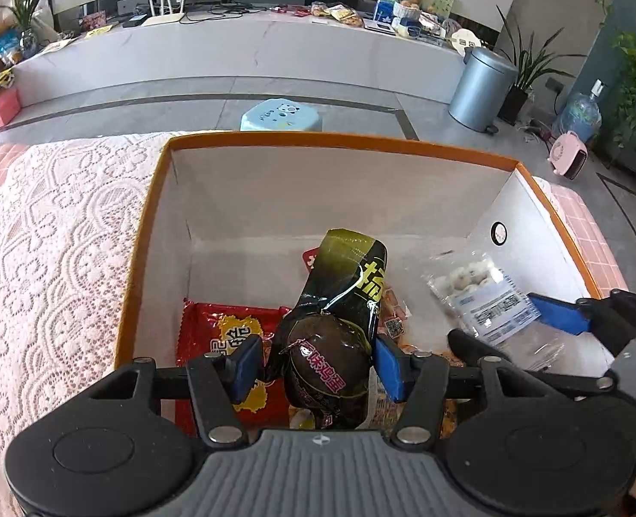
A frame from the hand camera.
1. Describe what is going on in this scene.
A two-fingered gripper is holding a dark, shiny packet with yellow-green writing above an open white box with a brown rim. Other packets lie in the box, and it sits on a surface covered with a pale pink lace-patterned cloth. Behind it are a tiled floor, a metal bin, some plants and a cluttered white counter.
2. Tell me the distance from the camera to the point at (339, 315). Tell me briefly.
Roughly 0.144 m.
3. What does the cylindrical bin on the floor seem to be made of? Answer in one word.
Metal
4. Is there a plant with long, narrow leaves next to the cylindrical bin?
Yes, a plant with long, narrow leaves stands beside the bin.
